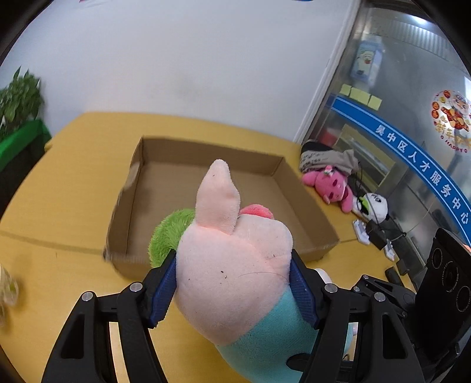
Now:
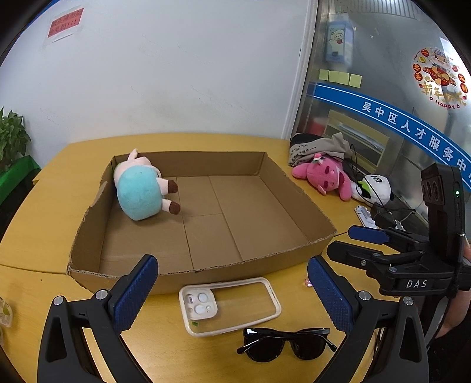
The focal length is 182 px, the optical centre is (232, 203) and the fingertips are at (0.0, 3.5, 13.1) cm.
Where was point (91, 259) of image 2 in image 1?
[121, 242]
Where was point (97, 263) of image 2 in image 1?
[125, 245]
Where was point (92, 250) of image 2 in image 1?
[122, 233]
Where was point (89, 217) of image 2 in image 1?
[121, 200]
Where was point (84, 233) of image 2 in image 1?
[117, 216]
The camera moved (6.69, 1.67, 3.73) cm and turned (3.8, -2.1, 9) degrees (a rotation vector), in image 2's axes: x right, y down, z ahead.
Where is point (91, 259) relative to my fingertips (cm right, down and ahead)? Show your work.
In image 1: (121, 242)
Lens distortion: too large to triangulate
Depth by eye ≈ 21.3 cm
Right of the camera ≈ -22.5 cm
Down from the camera ≈ 8.9 cm
From the fingertips = (right, down, depth) − fingertips = (-22.5, 8.9, 21.3) − (0.0, 3.5, 13.1) = (-22.5, 5.4, 8.2) cm
Is that point where the fingertips would close? no
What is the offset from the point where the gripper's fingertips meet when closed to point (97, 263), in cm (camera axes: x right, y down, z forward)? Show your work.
In image 1: (125, 245)
Lens distortion: too large to triangulate
Depth by eye ≈ 23.0 cm
Right of the camera ≈ -22.8 cm
Down from the camera ≈ 10.1 cm
From the fingertips = (right, down, depth) − fingertips = (-22.8, 10.1, 23.0) − (0.0, 3.5, 13.1) = (-22.8, 6.6, 9.9) cm
Is that point where the fingertips would close? no
